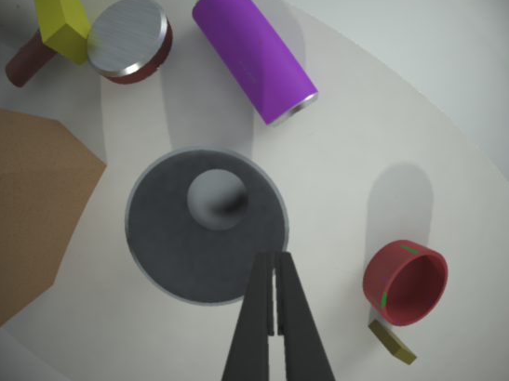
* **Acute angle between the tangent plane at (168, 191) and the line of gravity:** 10 degrees
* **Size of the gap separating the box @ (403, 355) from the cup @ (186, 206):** 19.6 centimetres
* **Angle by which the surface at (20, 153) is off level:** 90 degrees
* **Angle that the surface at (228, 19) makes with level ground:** 17 degrees
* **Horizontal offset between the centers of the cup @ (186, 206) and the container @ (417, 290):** 22.3 centimetres
